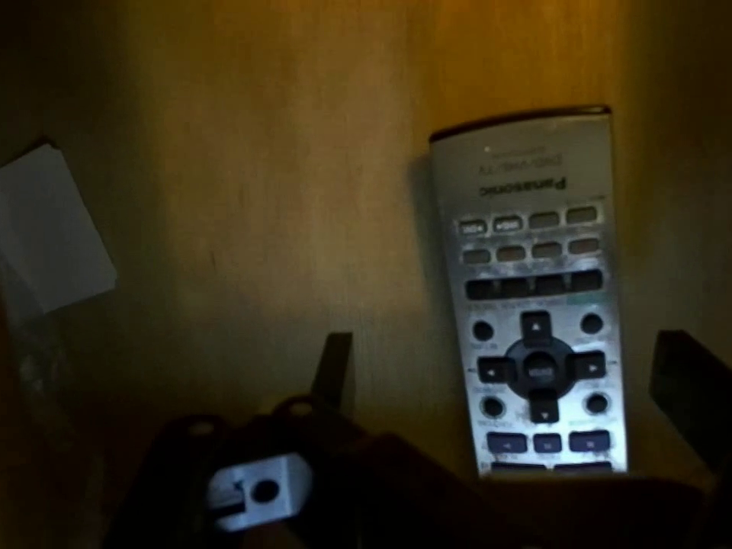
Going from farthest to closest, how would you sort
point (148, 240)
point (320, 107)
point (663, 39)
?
point (148, 240) > point (320, 107) > point (663, 39)

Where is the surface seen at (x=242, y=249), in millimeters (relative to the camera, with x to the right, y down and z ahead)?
(-46, -9, 214)

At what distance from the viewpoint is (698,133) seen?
0.162 metres

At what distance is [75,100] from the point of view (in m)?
0.216

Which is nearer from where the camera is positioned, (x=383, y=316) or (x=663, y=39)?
(x=663, y=39)

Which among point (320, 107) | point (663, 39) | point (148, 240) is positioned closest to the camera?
point (663, 39)

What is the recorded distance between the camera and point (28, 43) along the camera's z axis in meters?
0.216

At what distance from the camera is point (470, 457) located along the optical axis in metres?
0.211

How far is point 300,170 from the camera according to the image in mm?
200

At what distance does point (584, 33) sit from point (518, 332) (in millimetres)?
92

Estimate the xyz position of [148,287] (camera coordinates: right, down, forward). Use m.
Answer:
(-0.086, 0.005, 0.229)

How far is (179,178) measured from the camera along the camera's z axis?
21.3 cm

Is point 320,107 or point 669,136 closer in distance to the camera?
point 669,136

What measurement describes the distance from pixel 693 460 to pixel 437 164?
0.451ft

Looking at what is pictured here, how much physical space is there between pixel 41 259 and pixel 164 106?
0.088m

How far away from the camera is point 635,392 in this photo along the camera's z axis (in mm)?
187

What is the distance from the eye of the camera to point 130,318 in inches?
9.26

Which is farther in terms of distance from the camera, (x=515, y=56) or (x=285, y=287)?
(x=285, y=287)

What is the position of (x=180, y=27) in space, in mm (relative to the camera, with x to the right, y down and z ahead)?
(-64, -85, 198)

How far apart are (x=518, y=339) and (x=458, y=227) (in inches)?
1.57

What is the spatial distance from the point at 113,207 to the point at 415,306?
123 millimetres

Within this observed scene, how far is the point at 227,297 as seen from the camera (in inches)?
8.69

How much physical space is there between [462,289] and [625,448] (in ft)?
0.243
